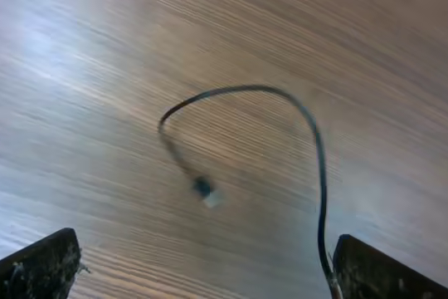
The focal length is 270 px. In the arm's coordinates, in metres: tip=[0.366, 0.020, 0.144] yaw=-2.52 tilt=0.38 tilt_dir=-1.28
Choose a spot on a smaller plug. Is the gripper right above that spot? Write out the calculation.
Smaller plug: at (203, 185)
Going straight down, the gripper lands at: (187, 170)
Offset right in the image ≈ 0.016 m
Offset up in the image ≈ -0.014 m
Image right, in the arm's axes = (cos(yaw), sin(yaw)) = (cos(-2.52), sin(-2.52)) = (-0.813, -0.582)
Image up, in the arm's axes = (-sin(yaw), cos(yaw)) = (0.582, -0.813)
Move = offset right · image right + offset up · image up = 0.016 · (-0.813, -0.582) + (-0.014) · (0.582, -0.813) = (-0.021, 0.002) m
Goal = tip + move = (0.366, 0.020) + (-0.021, 0.002) = (0.345, 0.022) m
Length of the move = √((-0.021)² + 0.002²) = 0.021 m
Lined up (within 0.02 m)? 0.021 ≥ 0.02, so no
